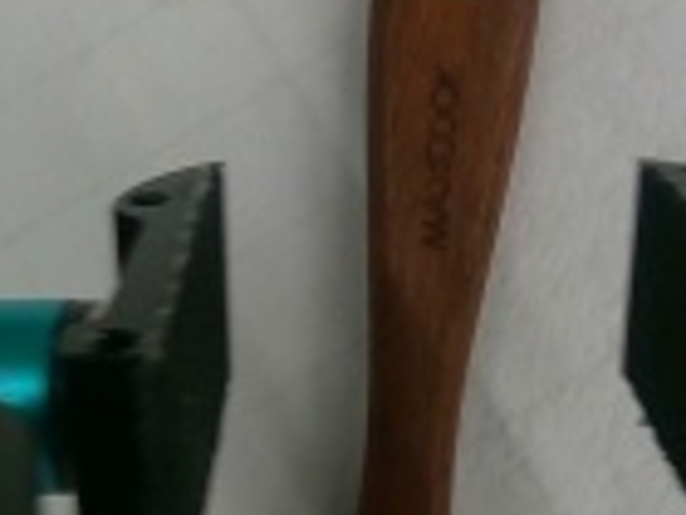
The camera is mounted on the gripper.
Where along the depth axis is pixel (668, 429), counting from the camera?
9.6 centimeters
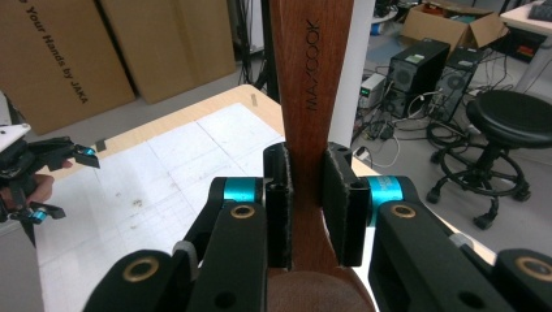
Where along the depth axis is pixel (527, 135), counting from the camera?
87.4 centimeters
